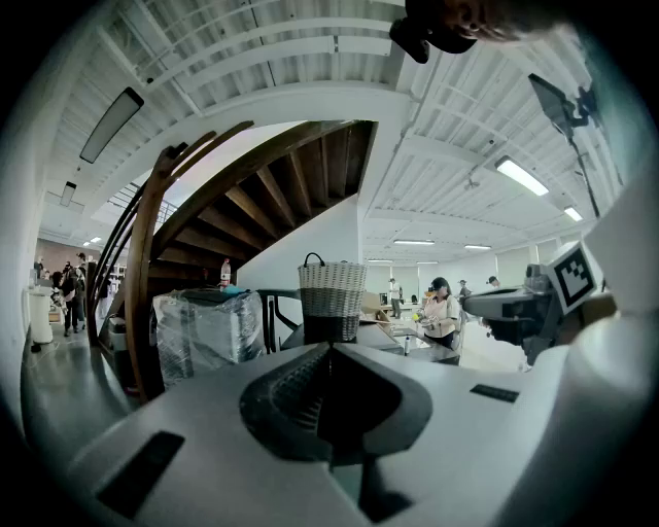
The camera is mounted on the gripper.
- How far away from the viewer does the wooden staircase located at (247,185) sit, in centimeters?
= 112.4
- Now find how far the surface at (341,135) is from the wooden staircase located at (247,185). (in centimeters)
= 91.7
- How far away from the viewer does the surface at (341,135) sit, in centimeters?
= 112.5
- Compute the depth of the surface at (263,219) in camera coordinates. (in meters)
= 1.620
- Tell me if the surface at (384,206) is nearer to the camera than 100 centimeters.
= no
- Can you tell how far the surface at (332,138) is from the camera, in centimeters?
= 116.3
